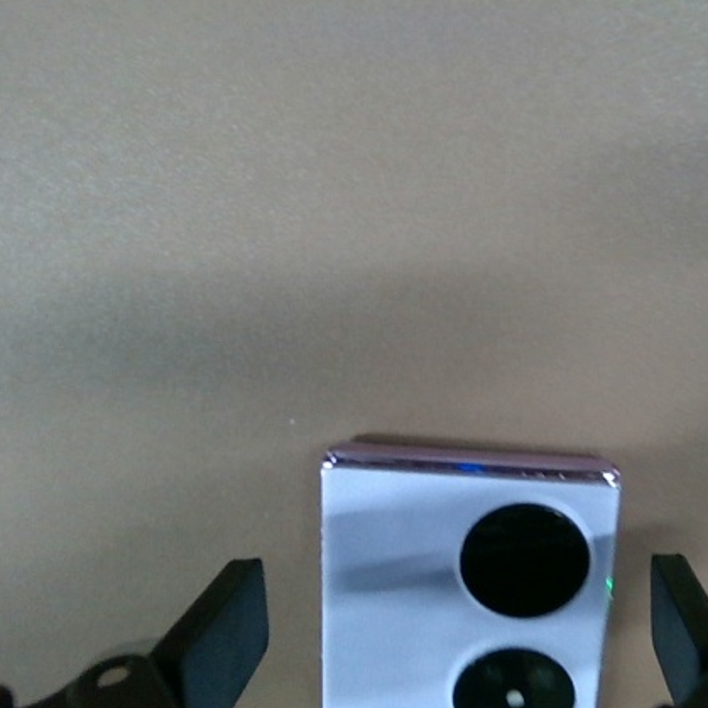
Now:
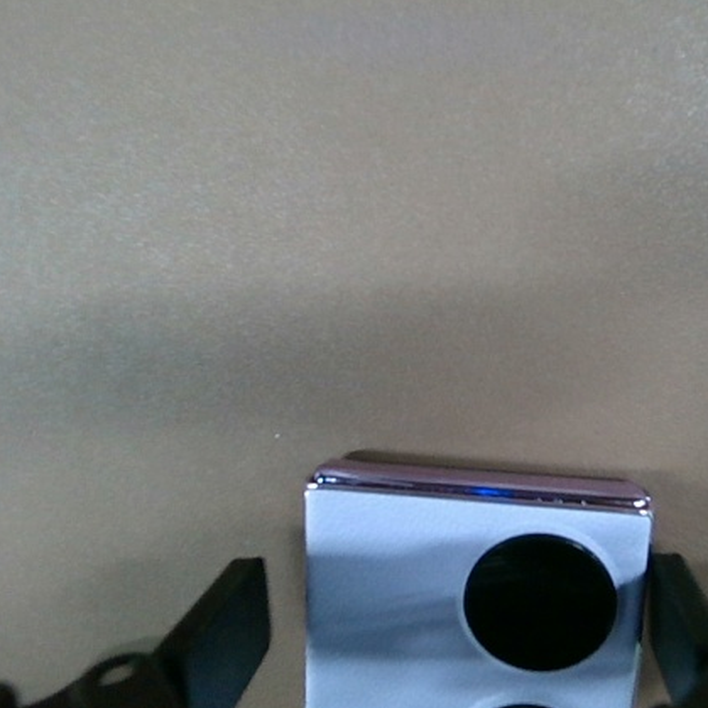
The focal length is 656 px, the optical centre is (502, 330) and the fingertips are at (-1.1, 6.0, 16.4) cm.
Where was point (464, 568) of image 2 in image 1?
[459, 533]
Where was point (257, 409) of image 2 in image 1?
[273, 397]
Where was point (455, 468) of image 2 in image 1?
[451, 448]
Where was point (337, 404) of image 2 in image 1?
[345, 391]
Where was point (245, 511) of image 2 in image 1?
[262, 487]
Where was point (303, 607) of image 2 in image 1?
[317, 572]
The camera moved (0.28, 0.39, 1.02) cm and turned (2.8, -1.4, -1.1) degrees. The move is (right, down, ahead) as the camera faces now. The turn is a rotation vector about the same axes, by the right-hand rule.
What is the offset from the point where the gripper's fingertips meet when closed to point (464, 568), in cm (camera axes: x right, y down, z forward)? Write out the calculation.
Same point in image 1: (459, 533)
Lens distortion: small
With the camera's turn undone = (459, 533) rotated by (-2.8, 1.4, 1.1) degrees = (470, 568)
Shift in x = 470 - 464 = 6 px, too small to triangulate
Estimated depth ≈ 13.4 cm
Right of the camera = (x - centre x) · depth / focal length = (464 - 502) · 13.4 / 656 = -0.8 cm
Down from the camera = (y - centre y) · depth / focal length = (568 - 330) · 13.4 / 656 = 4.9 cm
Offset = (right, down, depth) - fingertips = (-0.8, 4.9, 13.4) - (-1.1, 6.0, 16.4) = (0.3, -1.1, -3.0) cm
Between the fingers? maybe
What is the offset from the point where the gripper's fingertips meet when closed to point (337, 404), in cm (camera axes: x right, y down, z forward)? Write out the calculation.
Same point in image 1: (345, 391)
Lens distortion: small
With the camera's turn undone = (345, 391) rotated by (-2.8, 1.4, 1.1) degrees = (360, 420)
Shift in x = 360 - 337 = 23 px
Pixels from centre = 360 - 502 = -142 px
Depth = (focal length · move right - pixels from centre · move ahead) / shift = (656 · 0.28 - (-142) · 1.02) / 23 = (183.68 - (-144.84)) / 23 = 328.52 / 23 = 14.3 cm
Right of the camera = (x - centre x) · depth / focal length = (337 - 502) · 14.3 / 656 = -3.6 cm
Down from the camera = (y - centre y) · depth / focal length = (404 - 330) · 14.3 / 656 = 1.6 cm
Offset = (right, down, depth) - fingertips = (-3.6, 1.6, 14.3) - (-1.1, 6.0, 16.4) = (-2.5, -4.4, -2.1) cm
Between the fingers? no
